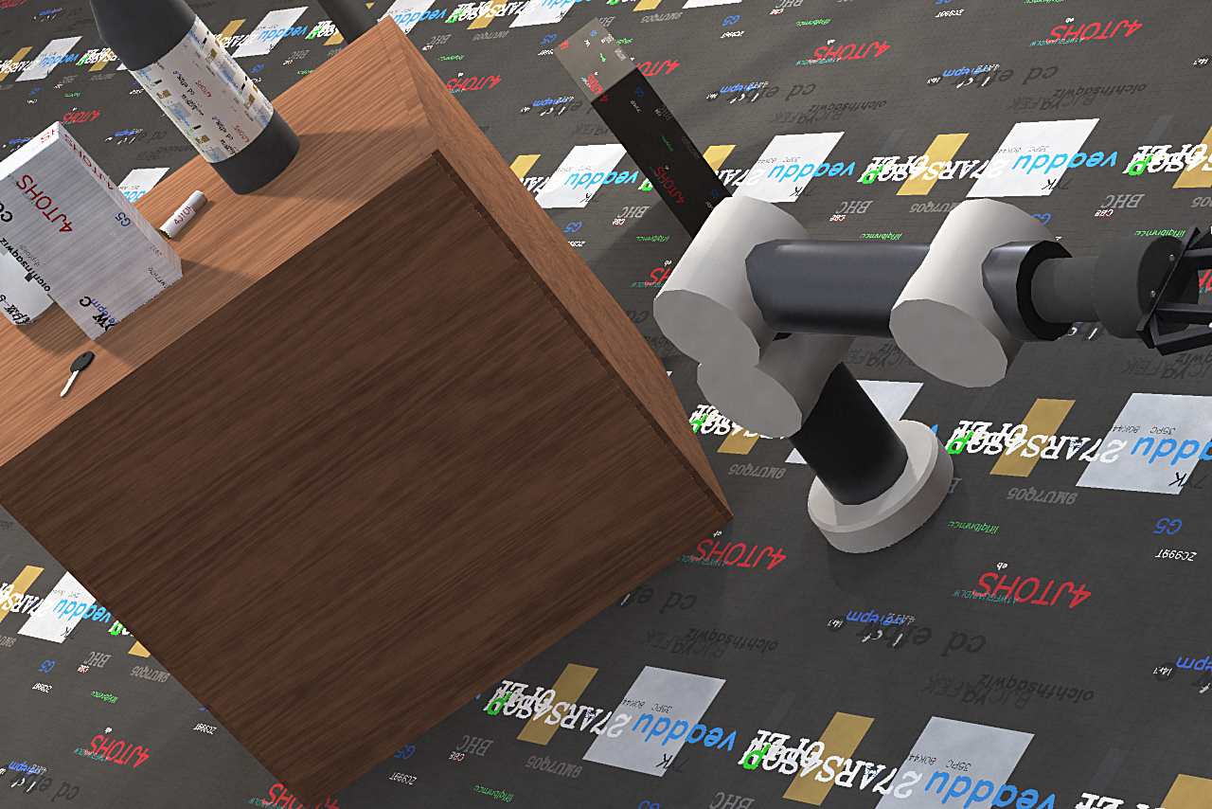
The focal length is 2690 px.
* **depth at the battery at pixel (184, 215):** 2.4 metres
* **direct distance the box at pixel (642, 124)–the point at (1183, 342):** 1.0 metres
* **distance from camera to the key at pixel (78, 368):** 2.3 metres
* **the key at pixel (78, 368) to the battery at pixel (184, 215) straight line:** 0.2 metres
* **distance between the point at (679, 181) and the point at (289, 777):** 0.7 metres
* **viewer distance to the box at pixel (642, 124):** 2.7 metres
